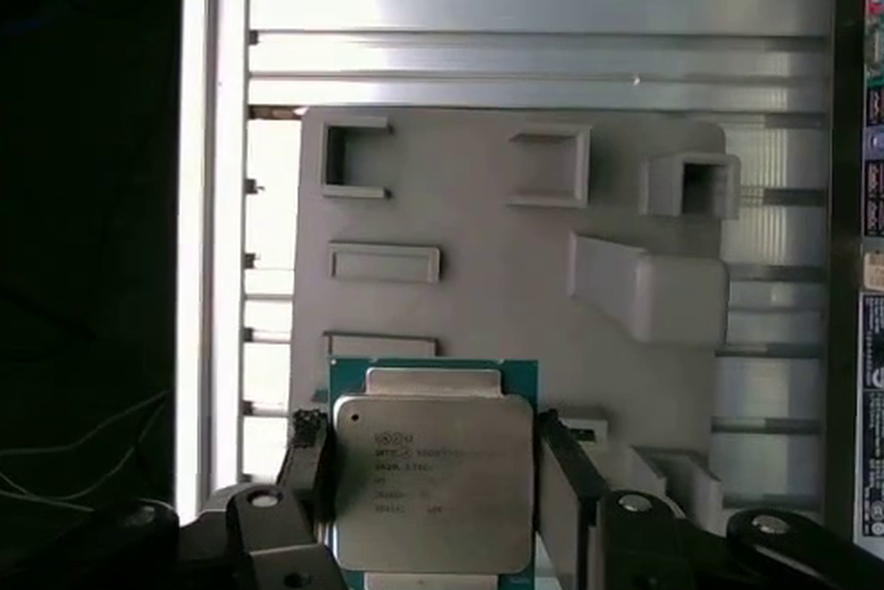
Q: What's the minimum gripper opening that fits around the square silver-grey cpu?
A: 4.0 centimetres
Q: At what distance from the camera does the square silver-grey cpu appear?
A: 14.8 centimetres
